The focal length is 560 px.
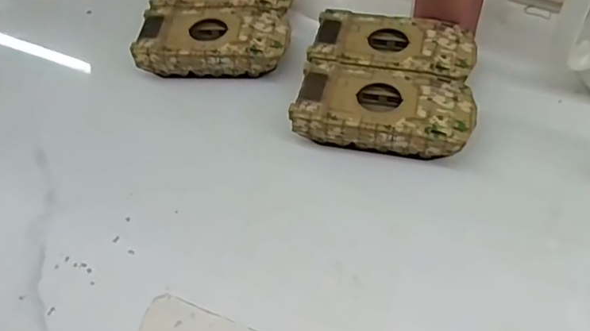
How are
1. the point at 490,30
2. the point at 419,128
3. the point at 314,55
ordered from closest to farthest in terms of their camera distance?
1. the point at 419,128
2. the point at 314,55
3. the point at 490,30

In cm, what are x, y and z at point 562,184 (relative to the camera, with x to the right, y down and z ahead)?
(14.2, 1.0, 29.8)

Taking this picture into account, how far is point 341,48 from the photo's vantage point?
337 mm

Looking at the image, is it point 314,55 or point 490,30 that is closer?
point 314,55

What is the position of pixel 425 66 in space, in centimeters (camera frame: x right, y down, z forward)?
(7.6, -5.8, 32.5)

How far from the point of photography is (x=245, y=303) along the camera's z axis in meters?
0.263

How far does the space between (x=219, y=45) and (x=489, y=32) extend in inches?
7.16

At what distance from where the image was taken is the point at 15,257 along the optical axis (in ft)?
0.931

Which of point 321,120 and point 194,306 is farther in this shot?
point 321,120

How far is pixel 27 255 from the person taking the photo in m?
0.285

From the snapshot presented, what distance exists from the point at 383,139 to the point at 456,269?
7.7 cm

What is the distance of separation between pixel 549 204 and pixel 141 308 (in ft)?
0.697

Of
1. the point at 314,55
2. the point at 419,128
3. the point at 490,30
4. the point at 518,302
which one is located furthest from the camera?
the point at 490,30

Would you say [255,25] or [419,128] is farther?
[255,25]

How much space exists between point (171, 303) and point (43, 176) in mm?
118

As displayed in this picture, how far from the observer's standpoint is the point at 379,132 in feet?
0.977

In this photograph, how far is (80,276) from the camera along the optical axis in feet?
0.899

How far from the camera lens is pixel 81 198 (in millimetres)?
305

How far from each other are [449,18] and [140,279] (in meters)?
0.242

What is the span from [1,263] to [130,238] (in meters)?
0.065

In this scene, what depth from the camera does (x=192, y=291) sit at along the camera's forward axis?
0.876ft

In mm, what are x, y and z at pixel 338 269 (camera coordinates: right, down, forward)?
(21, 51, 271)

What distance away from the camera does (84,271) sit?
0.276 m
